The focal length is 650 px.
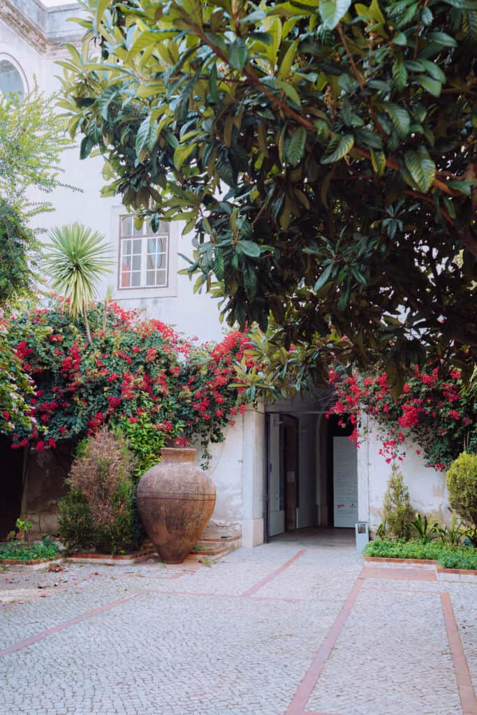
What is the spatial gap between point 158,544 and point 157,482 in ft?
2.65

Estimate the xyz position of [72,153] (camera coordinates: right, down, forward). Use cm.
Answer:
(-309, -380, 1212)

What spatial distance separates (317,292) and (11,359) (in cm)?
431

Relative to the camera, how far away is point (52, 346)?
909cm

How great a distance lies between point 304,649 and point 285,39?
3852mm

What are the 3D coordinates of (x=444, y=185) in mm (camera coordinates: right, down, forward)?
(806, -673, 2549)

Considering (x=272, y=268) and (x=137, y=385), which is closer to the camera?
(x=272, y=268)

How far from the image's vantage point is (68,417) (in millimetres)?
9141

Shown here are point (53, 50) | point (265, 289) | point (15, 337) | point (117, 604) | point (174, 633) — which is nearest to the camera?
point (265, 289)

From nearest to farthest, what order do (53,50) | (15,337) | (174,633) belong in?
1. (174,633)
2. (15,337)
3. (53,50)

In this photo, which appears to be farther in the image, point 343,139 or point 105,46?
point 105,46

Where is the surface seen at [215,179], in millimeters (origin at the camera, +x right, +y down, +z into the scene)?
(-107, -830, 3033)

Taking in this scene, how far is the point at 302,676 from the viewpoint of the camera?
3.96 meters

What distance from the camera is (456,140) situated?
265 cm

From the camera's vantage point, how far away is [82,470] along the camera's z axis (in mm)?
8164

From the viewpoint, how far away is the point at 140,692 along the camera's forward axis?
3.68m

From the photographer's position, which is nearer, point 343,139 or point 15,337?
point 343,139

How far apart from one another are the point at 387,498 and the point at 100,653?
542cm

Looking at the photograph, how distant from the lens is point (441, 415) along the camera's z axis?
337 inches

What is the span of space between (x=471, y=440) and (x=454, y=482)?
2.39 ft

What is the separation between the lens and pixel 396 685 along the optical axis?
381 cm

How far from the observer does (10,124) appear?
7.09 meters

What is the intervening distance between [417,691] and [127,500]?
507 cm
